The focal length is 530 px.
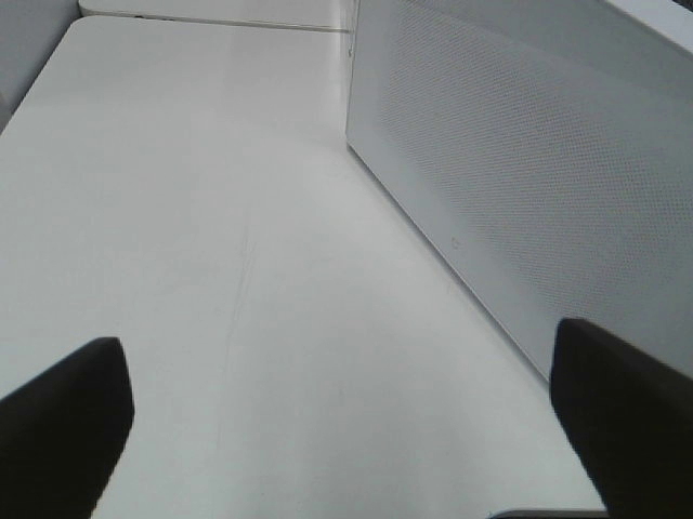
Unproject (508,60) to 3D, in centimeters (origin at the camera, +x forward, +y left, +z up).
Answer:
(32.0, -9.7, 10.5)

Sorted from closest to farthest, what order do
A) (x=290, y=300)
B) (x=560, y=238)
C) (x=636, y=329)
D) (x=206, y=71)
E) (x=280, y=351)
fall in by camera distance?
(x=636, y=329)
(x=560, y=238)
(x=280, y=351)
(x=290, y=300)
(x=206, y=71)

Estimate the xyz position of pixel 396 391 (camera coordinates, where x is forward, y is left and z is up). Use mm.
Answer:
(384, -38, -112)

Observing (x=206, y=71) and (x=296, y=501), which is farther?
(x=206, y=71)

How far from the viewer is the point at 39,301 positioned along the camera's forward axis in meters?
0.411

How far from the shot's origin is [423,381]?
0.390 metres

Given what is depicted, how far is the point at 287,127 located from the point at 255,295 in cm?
21.5

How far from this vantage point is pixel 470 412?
0.378 metres

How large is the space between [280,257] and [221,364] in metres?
0.106

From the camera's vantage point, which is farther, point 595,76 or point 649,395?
point 595,76

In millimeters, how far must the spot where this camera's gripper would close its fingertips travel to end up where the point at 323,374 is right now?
277

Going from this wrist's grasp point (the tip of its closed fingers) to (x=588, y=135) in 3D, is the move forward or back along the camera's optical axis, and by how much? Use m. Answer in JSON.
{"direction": "forward", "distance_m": 0.168}

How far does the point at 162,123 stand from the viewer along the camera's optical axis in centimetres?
55.6

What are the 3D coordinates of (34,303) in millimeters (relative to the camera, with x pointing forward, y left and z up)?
(410, 236, -51)

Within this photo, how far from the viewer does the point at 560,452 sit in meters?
0.365

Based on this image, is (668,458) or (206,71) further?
(206,71)

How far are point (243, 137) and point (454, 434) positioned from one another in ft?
1.146

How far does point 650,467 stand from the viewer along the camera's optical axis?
89mm

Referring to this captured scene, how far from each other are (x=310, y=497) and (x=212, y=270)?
19.2 cm

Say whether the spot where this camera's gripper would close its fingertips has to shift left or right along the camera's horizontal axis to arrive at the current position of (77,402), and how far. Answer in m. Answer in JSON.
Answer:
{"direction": "left", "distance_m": 0.049}

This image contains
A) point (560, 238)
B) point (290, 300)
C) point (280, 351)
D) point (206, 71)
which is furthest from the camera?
point (206, 71)

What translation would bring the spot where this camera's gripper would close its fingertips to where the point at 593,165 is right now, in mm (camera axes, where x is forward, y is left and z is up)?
(171, -135, 70)

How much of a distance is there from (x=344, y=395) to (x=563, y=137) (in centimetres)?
22.2

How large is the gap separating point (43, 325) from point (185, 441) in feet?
0.473

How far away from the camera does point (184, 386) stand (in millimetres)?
375

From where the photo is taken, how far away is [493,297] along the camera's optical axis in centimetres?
42.1

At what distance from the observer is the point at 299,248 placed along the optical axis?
462 millimetres
